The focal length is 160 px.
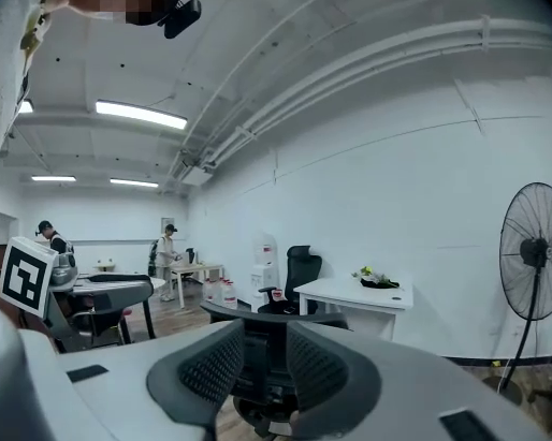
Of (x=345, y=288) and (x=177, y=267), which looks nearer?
(x=345, y=288)

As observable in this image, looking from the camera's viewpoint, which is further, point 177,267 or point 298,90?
point 177,267

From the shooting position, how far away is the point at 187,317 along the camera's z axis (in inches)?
97.85

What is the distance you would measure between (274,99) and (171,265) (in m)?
3.976

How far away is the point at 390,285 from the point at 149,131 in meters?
5.007

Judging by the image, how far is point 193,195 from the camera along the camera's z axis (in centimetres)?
578.6

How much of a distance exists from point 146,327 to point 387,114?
468.9 centimetres

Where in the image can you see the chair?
(266,339)

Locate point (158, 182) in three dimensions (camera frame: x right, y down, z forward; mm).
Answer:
(-3986, -1393, 4739)

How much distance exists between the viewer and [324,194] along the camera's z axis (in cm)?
216.4

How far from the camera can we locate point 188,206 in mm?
6161

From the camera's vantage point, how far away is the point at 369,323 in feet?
5.114

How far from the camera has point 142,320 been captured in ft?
6.818

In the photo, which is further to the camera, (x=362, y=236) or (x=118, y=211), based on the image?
(x=118, y=211)

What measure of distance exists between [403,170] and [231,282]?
333.6cm

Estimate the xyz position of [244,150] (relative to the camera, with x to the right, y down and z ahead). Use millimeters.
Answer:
(-710, -1638, 3630)

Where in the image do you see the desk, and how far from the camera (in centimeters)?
[360,292], 131.1 centimeters

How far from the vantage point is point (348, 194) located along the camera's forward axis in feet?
6.356

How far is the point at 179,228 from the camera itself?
5875mm
